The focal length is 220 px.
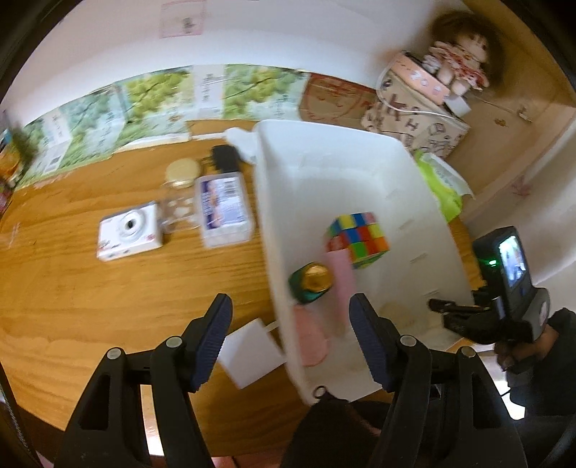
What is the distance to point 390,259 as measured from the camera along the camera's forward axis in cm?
30.5

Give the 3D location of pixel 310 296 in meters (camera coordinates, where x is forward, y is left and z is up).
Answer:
(0.223, -0.022, -0.057)

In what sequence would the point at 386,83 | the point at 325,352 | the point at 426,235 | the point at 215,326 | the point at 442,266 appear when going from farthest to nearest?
the point at 386,83, the point at 426,235, the point at 442,266, the point at 325,352, the point at 215,326

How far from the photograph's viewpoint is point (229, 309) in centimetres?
10.2

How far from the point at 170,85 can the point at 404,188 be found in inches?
17.65

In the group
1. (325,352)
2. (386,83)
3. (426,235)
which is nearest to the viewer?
(325,352)

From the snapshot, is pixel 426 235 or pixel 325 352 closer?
pixel 325 352

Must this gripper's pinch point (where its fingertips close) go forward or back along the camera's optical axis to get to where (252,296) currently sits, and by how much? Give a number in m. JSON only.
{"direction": "forward", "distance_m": 0.111}

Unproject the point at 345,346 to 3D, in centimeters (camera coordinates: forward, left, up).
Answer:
(23.4, -6.6, -12.5)

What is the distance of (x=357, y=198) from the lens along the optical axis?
0.342 metres

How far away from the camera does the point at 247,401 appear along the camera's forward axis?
189mm

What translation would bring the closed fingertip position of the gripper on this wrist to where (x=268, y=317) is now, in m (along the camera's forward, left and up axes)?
(0.105, 0.022, -0.051)

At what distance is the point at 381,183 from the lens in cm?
36.6

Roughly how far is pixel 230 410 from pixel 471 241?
1.848ft

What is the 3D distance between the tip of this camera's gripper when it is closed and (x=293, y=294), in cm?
10.9

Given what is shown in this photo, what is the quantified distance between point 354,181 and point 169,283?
0.319m

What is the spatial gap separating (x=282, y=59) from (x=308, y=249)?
0.335 metres

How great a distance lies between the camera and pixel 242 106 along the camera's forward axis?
0.378 metres

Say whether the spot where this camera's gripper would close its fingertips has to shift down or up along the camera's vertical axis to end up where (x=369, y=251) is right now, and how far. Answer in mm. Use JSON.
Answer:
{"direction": "up", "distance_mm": 23}

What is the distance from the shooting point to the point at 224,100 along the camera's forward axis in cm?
35.5

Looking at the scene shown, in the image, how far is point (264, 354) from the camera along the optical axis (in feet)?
0.624

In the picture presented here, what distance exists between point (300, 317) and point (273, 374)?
72 millimetres

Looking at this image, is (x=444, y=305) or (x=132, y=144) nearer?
(x=444, y=305)

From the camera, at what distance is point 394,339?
72mm

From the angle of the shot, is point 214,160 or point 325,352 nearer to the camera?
point 325,352

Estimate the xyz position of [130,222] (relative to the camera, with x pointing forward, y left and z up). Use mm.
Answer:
(214, 189, 22)

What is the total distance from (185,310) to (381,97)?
0.497m
